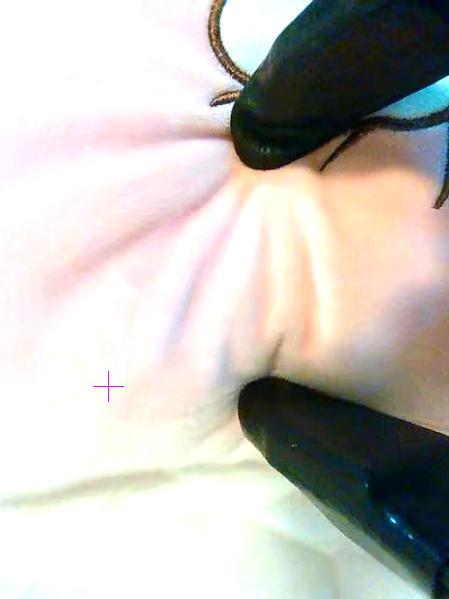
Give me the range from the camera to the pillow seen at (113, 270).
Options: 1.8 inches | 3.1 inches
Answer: 3.1 inches
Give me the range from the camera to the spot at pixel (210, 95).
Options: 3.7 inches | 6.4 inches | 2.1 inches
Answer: 3.7 inches
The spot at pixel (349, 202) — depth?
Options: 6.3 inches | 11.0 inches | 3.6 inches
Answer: 3.6 inches
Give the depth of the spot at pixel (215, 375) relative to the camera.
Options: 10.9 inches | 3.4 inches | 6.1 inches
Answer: 3.4 inches
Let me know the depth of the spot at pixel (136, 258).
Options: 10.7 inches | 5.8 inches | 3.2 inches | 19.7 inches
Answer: 3.2 inches
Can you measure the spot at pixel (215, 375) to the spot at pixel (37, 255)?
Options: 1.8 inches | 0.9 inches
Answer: 1.8 inches
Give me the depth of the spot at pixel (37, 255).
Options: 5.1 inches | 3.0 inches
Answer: 3.0 inches
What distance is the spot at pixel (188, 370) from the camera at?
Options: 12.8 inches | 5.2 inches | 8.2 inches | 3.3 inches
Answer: 3.3 inches
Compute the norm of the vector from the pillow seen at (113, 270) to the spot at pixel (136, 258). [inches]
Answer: 0.2 inches
